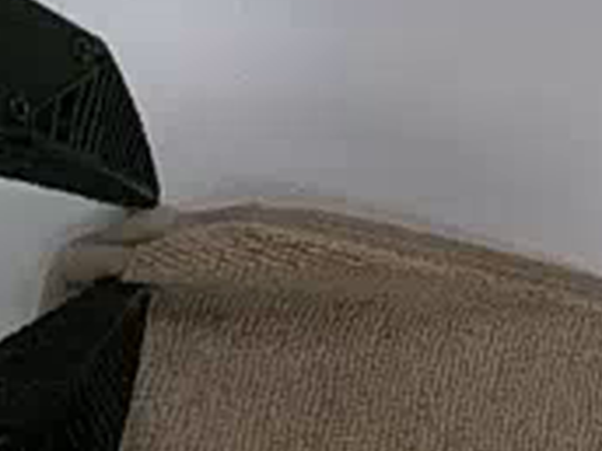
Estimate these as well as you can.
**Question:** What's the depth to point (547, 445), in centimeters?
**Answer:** about 18.9 cm

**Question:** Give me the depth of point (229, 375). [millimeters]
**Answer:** about 189 mm

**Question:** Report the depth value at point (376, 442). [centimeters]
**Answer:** about 18.5 cm

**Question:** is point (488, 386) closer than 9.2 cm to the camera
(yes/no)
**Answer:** no

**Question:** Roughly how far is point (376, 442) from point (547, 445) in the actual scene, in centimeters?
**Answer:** about 4.6 cm

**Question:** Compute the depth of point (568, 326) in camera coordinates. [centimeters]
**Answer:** about 20.2 cm

